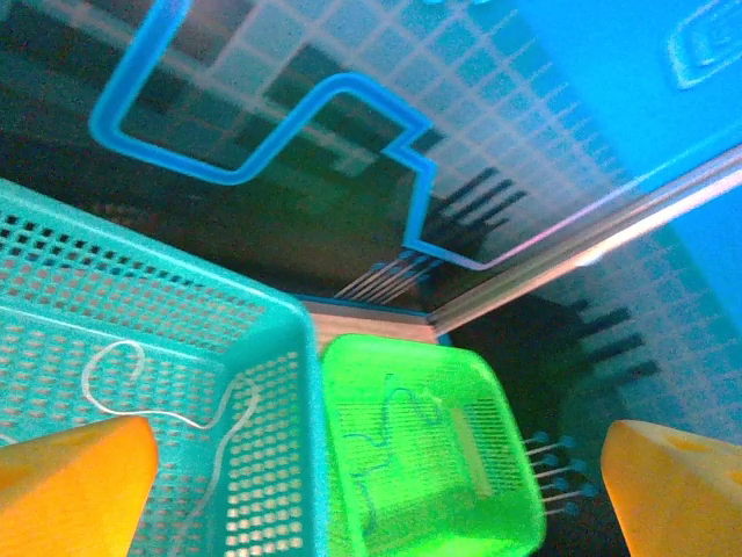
The axial distance from the jaws to the teal basket at pixel 284,396 is 25 cm.
In this image, the teal basket at pixel 284,396 sits on the gripper's left.
